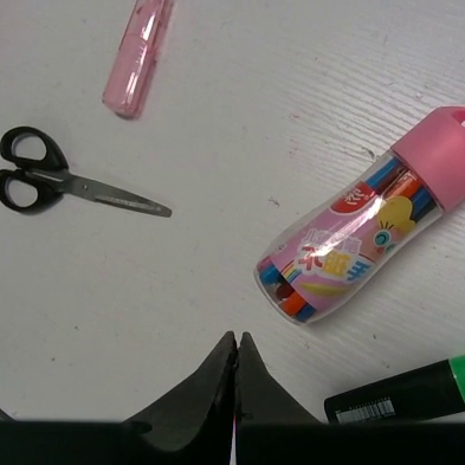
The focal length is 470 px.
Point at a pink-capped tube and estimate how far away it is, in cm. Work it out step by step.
Location: (127, 89)
Edges: (119, 49), (155, 61)
Apparent span = sqrt((155 - 119)^2 + (61 - 49)^2) = 38 px
True span ≈ 2.5 cm
Distance from the camera = focal length * true span / apparent span = 470 * 2.5 / 38 = 30.9 cm
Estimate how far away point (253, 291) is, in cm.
29.0
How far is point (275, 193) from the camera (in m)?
0.282
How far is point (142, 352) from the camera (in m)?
0.324
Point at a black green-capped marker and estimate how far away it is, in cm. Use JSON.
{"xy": [463, 383], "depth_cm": 23.2}
